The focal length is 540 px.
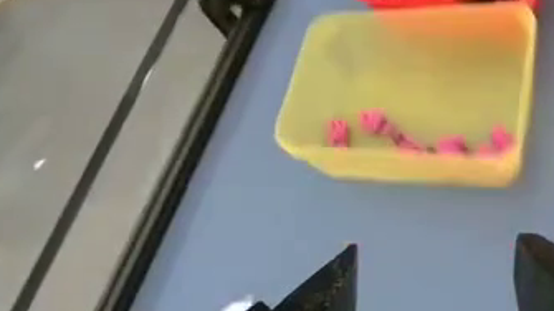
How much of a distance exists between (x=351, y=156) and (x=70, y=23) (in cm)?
236.6

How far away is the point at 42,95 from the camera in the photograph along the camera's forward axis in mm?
2359

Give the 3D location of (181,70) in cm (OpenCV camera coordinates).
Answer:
(-32.7, -30.1, 200.3)

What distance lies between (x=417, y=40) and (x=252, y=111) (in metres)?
0.18

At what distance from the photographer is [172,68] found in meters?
2.03

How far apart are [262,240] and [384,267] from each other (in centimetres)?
11.5

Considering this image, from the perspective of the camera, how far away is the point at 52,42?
98.72 inches

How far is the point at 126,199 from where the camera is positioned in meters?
1.84

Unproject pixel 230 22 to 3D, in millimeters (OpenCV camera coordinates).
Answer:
(-48, -146, 613)

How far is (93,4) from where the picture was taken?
97.74 inches

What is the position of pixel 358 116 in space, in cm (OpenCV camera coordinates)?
(7.2, -3.4, 46.8)

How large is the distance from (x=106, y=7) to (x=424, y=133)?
2.23 metres

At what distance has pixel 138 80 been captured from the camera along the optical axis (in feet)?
6.89

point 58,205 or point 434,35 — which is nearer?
point 434,35

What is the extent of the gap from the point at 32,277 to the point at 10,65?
3.631 feet

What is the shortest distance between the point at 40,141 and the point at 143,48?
525 mm

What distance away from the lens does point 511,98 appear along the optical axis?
1.318 feet

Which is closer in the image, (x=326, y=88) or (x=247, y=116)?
(x=326, y=88)

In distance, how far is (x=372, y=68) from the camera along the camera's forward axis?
1.581ft

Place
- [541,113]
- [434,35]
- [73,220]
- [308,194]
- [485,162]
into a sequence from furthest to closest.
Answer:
1. [73,220]
2. [308,194]
3. [434,35]
4. [541,113]
5. [485,162]

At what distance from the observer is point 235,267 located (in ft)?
1.52

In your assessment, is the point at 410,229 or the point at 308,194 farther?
the point at 308,194

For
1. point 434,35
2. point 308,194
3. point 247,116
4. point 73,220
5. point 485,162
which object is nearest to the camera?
point 485,162
